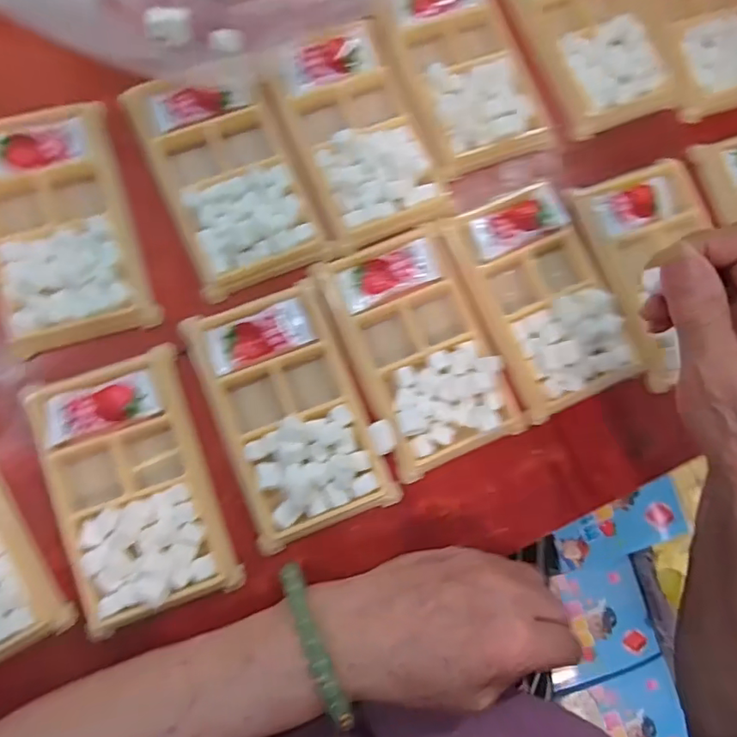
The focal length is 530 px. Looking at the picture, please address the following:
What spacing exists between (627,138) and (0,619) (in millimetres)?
464

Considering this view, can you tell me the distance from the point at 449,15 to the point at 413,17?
24 millimetres

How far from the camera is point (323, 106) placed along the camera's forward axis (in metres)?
0.34

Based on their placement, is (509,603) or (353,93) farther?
(353,93)

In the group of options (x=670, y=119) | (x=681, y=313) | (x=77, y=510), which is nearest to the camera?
(x=681, y=313)

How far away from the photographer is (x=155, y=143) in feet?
1.05

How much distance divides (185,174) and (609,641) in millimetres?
754

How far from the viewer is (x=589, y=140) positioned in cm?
36.3

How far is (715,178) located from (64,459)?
0.43 meters

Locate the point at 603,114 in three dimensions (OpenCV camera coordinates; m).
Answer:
(0.152, -0.163, 0.355)

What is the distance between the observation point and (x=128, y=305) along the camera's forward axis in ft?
0.97

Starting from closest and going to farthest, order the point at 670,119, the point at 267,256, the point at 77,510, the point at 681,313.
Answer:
the point at 681,313 < the point at 77,510 < the point at 267,256 < the point at 670,119

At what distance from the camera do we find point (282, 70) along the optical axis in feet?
1.10

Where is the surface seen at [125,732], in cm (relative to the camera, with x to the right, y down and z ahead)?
(-10.4, 15.6, 21.7)

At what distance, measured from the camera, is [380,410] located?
303 mm

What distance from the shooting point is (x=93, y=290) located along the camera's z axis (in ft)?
0.96

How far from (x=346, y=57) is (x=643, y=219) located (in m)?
0.21

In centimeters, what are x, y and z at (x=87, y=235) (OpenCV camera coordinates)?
(-15.6, -7.2, 29.9)

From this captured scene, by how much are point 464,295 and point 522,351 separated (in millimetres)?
49

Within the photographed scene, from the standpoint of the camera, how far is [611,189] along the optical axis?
1.122 feet

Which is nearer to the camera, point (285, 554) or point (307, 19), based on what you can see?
point (285, 554)

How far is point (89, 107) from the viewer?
12.67 inches

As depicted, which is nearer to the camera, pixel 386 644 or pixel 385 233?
pixel 386 644
